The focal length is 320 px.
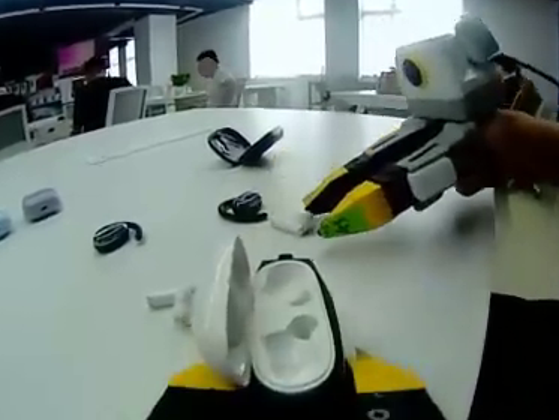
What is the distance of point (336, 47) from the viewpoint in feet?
14.58

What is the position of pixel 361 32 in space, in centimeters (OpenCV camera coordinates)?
(123.7, -272.9, 419.1)

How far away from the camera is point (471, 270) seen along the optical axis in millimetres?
174

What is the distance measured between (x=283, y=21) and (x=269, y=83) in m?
1.17

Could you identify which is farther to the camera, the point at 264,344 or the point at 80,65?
the point at 80,65

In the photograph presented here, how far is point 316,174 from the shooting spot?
362mm

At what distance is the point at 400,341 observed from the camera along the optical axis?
131 millimetres

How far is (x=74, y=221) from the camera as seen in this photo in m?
0.27

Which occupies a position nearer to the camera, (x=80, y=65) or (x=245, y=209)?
(x=245, y=209)

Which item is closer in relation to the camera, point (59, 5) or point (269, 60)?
point (59, 5)

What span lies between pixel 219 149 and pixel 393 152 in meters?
0.23

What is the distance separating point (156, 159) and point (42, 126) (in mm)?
2666

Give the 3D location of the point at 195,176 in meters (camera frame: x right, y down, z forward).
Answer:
(-0.103, -0.041, 0.379)

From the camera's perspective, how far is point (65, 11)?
11.562 ft

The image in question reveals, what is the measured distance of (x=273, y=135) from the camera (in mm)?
418

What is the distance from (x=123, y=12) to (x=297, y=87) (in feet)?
12.13

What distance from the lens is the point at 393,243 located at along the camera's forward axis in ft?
0.70

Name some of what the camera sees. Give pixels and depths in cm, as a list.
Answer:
- white earbud case [276, 333]: 9.1 cm
